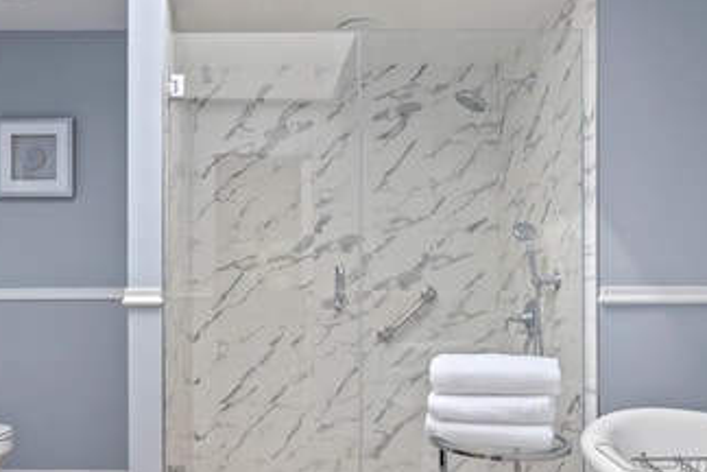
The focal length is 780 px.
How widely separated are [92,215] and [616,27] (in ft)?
8.07

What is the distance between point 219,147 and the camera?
3139 millimetres

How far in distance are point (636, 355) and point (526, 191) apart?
73cm

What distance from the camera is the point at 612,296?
2893 millimetres

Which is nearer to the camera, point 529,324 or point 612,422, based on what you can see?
point 612,422

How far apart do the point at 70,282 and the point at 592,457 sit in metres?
2.68

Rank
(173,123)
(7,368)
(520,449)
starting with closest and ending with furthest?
(520,449) < (173,123) < (7,368)

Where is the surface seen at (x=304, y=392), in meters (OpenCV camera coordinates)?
(-0.20, 0.64, 3.15)

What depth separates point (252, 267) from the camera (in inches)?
123

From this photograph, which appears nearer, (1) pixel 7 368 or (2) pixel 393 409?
(2) pixel 393 409

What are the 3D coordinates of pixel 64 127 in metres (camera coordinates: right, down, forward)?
(-1.45, -0.54, 3.84)

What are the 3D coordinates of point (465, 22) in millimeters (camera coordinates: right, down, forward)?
(453, -878, 3491)

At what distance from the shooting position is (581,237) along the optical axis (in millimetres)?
2989

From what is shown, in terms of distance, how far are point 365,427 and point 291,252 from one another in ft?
2.46

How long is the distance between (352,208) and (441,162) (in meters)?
0.39

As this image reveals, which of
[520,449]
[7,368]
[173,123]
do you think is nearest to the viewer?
[520,449]

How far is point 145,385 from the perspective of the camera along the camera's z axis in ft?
8.76

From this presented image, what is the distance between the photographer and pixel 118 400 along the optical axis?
379 cm

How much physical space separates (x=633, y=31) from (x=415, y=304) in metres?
1.21

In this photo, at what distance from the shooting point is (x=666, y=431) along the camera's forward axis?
252 cm

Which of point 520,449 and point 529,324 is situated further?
point 529,324

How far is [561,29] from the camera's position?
3198mm

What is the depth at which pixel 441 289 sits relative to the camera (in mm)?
3093
